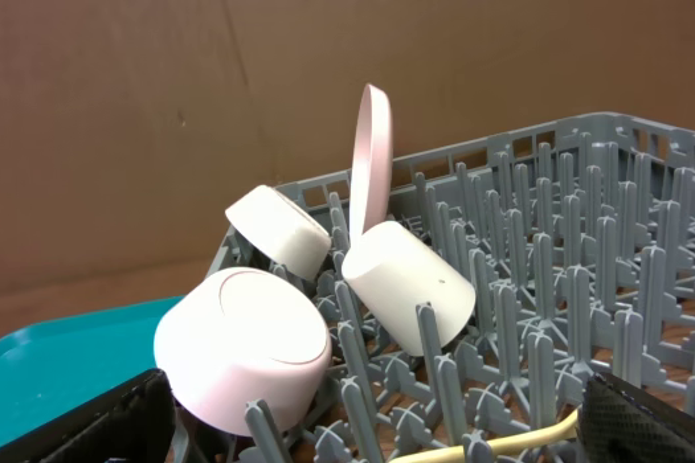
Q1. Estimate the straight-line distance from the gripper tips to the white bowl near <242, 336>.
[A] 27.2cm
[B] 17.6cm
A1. [B]

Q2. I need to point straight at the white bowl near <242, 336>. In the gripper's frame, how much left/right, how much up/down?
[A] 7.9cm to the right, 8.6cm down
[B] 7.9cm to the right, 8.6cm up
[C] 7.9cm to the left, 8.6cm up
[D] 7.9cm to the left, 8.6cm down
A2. [D]

